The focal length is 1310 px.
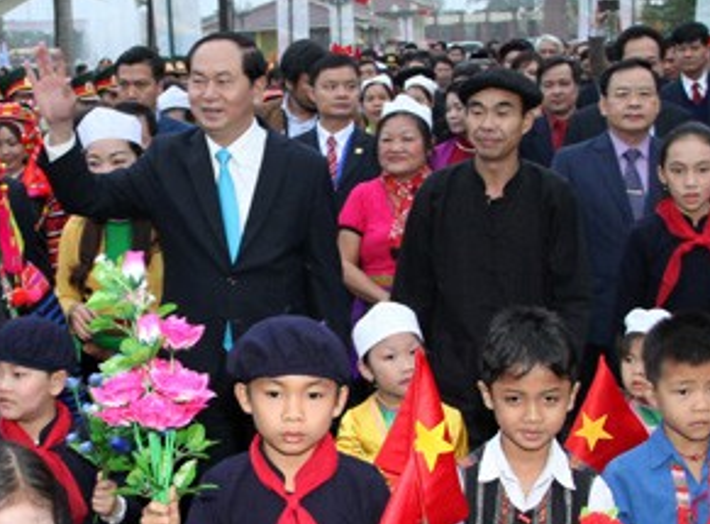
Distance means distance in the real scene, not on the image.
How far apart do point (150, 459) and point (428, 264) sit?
6.42 feet

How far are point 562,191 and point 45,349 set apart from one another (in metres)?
1.87

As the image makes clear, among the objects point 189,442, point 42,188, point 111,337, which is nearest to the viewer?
point 189,442

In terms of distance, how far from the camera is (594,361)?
550cm

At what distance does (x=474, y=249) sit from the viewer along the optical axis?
467cm

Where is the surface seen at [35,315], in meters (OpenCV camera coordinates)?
(-1.12, 0.19, 4.68)

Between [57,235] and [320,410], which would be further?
[57,235]

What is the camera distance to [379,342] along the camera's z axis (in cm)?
432

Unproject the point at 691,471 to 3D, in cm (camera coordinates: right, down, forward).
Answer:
(93, 58, 358)

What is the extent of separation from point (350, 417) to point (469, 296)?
2.29 ft

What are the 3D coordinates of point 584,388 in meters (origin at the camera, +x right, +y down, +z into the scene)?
(0.98, 0.54, 5.56)

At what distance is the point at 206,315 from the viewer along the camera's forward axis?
4794mm

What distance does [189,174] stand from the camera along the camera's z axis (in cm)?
482

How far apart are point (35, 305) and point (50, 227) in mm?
1477

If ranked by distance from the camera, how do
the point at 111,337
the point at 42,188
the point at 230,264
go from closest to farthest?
1. the point at 111,337
2. the point at 230,264
3. the point at 42,188

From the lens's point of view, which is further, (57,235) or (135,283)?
(57,235)

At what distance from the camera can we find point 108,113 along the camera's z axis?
20.2 ft

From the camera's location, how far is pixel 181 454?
10.2 ft

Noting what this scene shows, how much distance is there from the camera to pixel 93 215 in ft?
15.9

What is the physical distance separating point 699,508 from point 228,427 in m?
1.94

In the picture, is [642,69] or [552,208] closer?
[552,208]

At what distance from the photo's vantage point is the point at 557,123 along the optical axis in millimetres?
8373

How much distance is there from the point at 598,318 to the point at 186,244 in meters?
1.81
